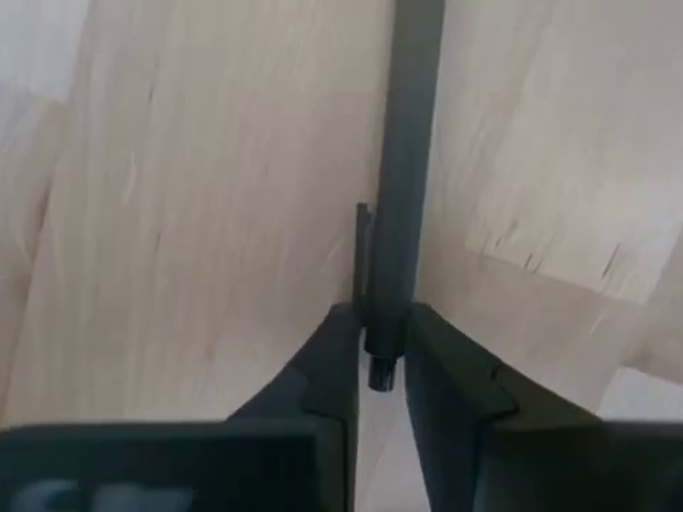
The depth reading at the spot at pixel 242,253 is 9 centimeters.
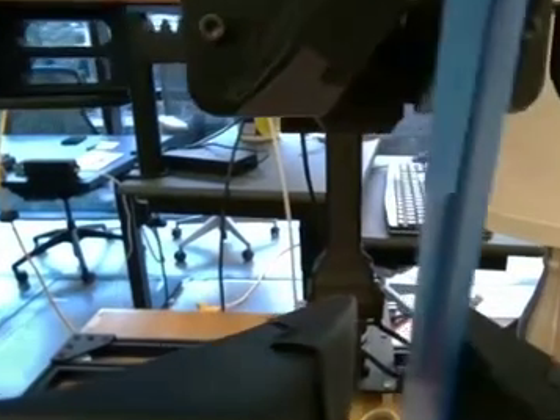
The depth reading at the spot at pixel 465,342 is 8 centimeters.
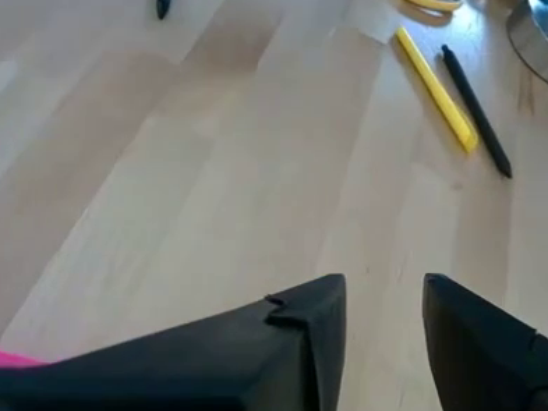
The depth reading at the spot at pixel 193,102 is 33 centimeters.
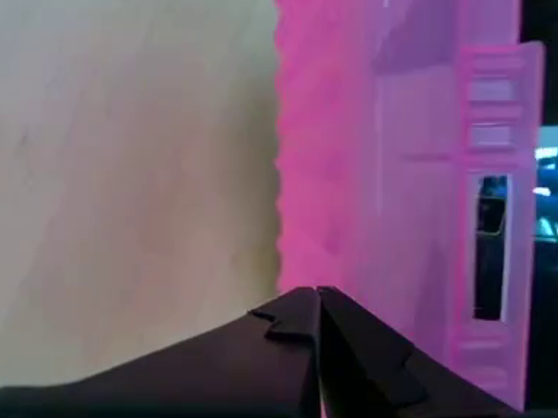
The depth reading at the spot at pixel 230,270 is 27 centimeters.
